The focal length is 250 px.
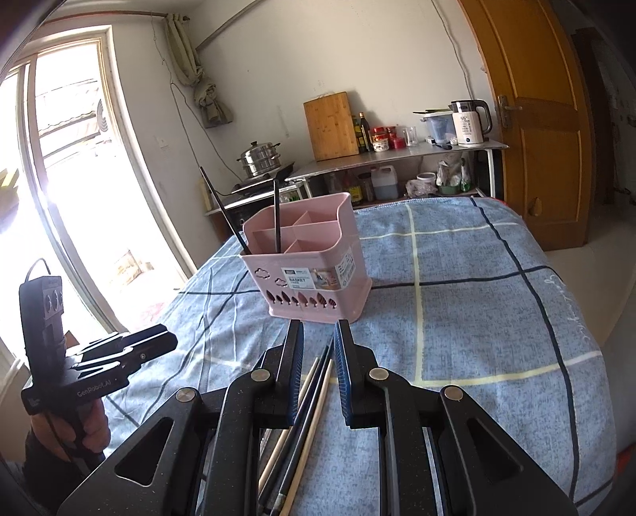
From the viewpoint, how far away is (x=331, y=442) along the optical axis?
180mm

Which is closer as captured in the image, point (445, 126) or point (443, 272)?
point (443, 272)

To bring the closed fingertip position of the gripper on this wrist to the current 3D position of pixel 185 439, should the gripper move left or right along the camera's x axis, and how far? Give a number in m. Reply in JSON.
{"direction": "left", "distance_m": 0.037}

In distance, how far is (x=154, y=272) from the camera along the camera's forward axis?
119.87 inches

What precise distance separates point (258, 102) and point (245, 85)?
19.5 cm

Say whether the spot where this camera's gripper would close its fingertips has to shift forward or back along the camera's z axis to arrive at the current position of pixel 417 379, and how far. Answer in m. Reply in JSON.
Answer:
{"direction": "forward", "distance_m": 0.077}

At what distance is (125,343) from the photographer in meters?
0.18

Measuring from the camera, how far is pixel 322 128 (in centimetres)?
142.5

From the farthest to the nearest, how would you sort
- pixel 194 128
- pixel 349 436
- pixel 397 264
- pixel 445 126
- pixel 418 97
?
pixel 194 128 > pixel 418 97 > pixel 445 126 > pixel 397 264 > pixel 349 436

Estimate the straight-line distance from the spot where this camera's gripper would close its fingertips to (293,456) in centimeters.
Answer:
14.7

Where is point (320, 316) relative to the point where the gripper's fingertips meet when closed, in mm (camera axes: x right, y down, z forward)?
(5, 30, 193)

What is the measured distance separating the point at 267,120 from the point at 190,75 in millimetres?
724

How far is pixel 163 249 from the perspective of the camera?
138.1 cm

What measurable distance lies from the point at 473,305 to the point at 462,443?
258 millimetres

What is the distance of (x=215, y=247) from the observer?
1.61 meters

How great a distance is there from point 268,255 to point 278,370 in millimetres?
220

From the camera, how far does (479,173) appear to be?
3.921 feet

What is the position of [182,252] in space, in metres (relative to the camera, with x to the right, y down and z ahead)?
(-0.861, -0.090, 1.408)

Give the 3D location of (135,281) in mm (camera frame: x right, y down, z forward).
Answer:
(-2908, 235, 3153)

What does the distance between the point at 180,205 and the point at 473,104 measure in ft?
5.67

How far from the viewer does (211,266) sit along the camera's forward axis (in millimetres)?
611

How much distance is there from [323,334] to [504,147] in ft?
4.01

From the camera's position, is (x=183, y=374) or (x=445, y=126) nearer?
(x=183, y=374)

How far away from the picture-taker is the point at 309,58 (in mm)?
1189

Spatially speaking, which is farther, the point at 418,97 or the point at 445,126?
the point at 418,97

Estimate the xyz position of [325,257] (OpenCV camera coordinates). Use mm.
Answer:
(10, -9, 259)

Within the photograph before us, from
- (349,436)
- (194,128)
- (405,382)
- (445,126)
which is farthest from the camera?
(194,128)
